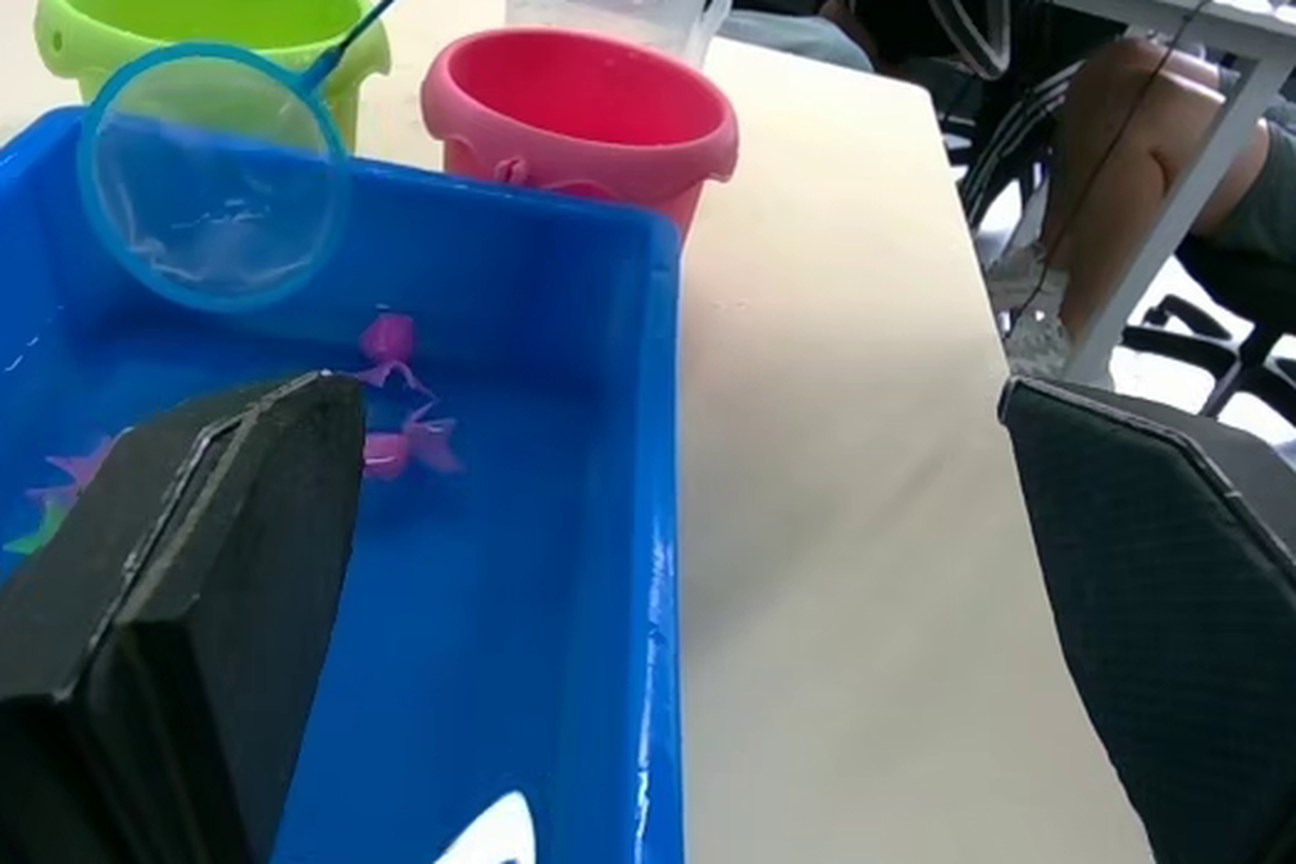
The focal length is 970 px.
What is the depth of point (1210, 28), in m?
1.041
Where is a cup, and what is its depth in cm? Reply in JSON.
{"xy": [680, 11], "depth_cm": 47.6}
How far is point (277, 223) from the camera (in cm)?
29.8
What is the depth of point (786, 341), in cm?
41.7
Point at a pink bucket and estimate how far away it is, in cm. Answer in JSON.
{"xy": [603, 122], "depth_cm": 40.4}
